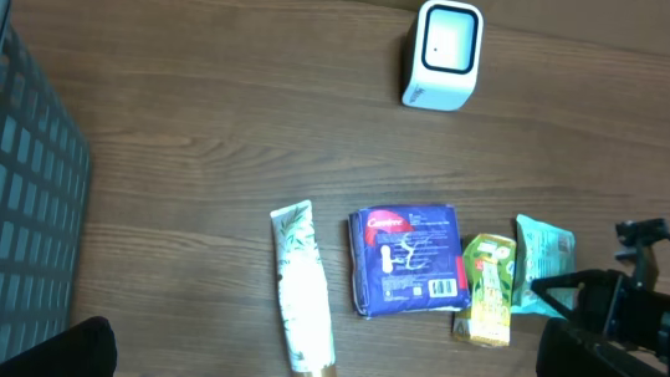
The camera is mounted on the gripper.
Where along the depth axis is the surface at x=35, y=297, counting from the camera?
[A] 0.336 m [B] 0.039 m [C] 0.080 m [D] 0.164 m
[A] 0.336 m
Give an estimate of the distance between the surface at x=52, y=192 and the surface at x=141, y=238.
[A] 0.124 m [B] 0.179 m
[A] 0.124 m
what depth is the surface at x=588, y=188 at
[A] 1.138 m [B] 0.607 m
[B] 0.607 m
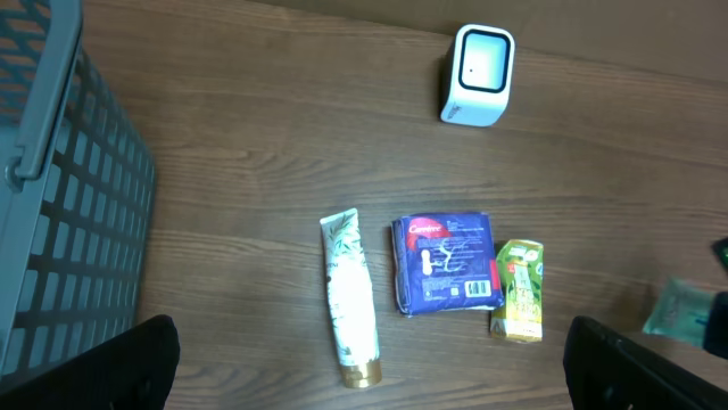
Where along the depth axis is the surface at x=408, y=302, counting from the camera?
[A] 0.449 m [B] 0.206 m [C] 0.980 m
[A] 0.449 m
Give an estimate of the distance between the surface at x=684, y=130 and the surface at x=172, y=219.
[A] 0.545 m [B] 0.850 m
[B] 0.850 m
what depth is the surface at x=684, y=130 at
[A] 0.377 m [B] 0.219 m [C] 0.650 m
[C] 0.650 m
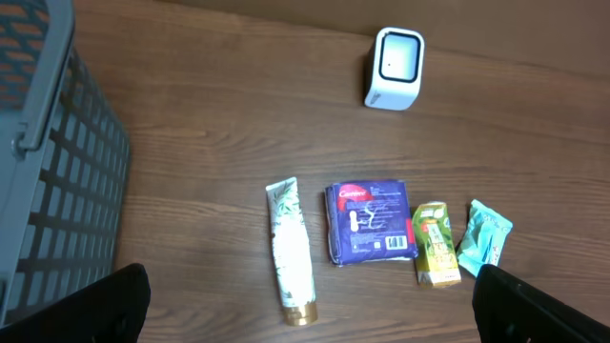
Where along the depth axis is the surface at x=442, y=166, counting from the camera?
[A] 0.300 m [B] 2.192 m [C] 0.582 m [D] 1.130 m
[C] 0.582 m
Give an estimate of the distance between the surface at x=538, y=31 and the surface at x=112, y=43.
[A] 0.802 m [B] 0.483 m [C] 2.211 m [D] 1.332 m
[A] 0.802 m
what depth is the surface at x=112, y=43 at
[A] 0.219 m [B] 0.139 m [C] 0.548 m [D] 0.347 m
[C] 0.548 m
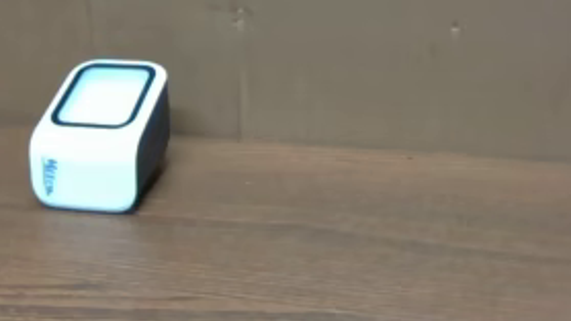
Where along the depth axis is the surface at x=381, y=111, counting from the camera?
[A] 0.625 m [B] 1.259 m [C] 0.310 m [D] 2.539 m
[A] 0.625 m
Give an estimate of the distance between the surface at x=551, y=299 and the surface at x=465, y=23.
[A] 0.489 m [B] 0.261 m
[B] 0.261 m
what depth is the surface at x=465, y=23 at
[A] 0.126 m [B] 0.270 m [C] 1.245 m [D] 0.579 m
[D] 0.579 m
